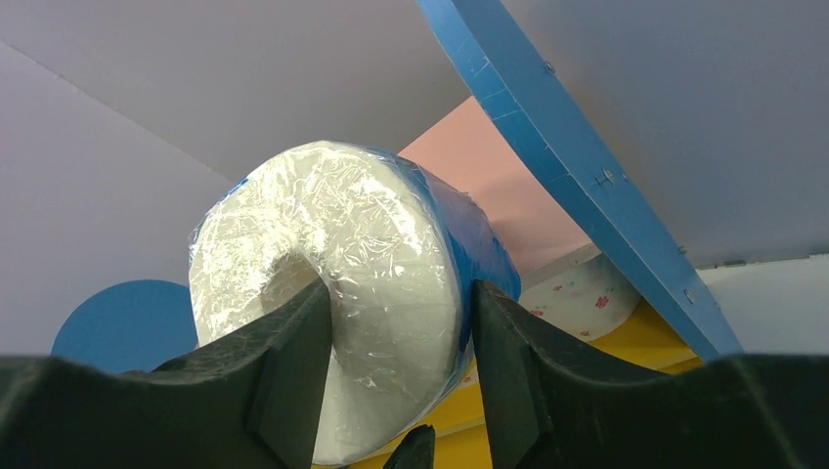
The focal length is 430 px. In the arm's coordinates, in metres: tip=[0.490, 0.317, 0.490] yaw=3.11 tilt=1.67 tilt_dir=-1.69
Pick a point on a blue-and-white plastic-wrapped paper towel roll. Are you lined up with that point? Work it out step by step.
Blue-and-white plastic-wrapped paper towel roll: at (340, 214)
Going straight down, the gripper lands at: (402, 285)
Error right in the image ≈ 0.005 m (measured parallel to the ground, though from here the point appears left of the landing spot)
Error up in the image ≈ 0.005 m
Image right, in the arm's axes = (cos(yaw), sin(yaw)) = (cos(3.11), sin(3.11)) = (-1.000, 0.032)
Image up, in the arm's axes = (-sin(yaw), cos(yaw)) = (-0.032, -1.000)
Move = error right × image right + error up × image up = 0.005 × (-1.000, 0.032) + 0.005 × (-0.032, -1.000) = (-0.005, -0.005) m
New position = tip + move = (0.490, 0.317) + (-0.005, -0.005) = (0.485, 0.312) m
Distance to move = √((-0.005)² + (-0.005)²) = 0.007 m
Lined up (within 0.02 m)? 0.007 < 0.02, so yes
